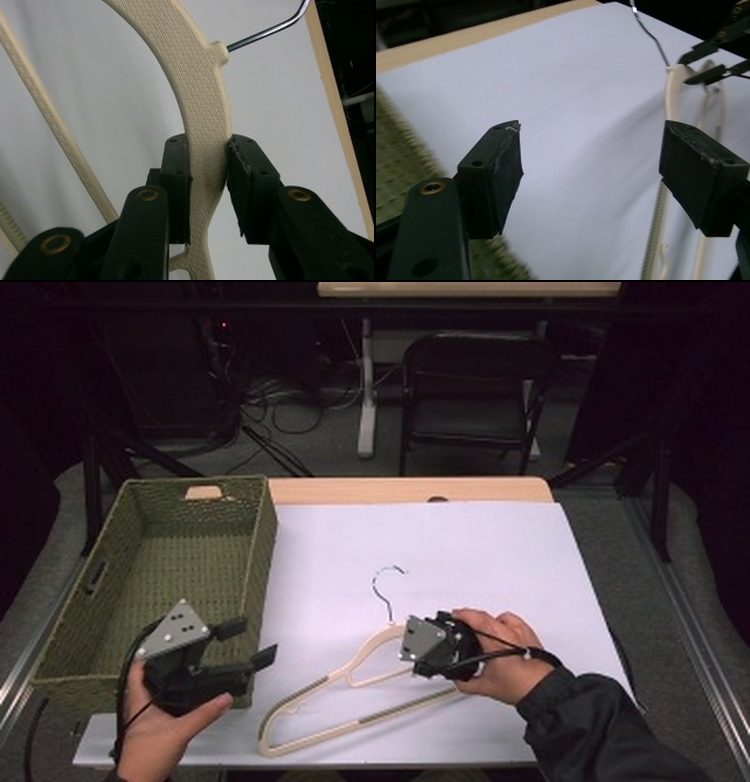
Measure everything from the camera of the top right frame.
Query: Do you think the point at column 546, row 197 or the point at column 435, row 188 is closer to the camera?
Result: the point at column 435, row 188
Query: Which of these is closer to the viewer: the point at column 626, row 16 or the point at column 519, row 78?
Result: the point at column 519, row 78
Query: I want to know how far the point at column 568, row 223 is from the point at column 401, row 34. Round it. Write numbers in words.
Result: one hundred eighty-four centimetres
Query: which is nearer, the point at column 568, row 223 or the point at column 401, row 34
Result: the point at column 568, row 223
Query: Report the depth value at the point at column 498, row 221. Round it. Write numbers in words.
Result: eight centimetres
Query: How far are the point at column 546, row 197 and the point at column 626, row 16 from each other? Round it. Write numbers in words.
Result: fifty-one centimetres
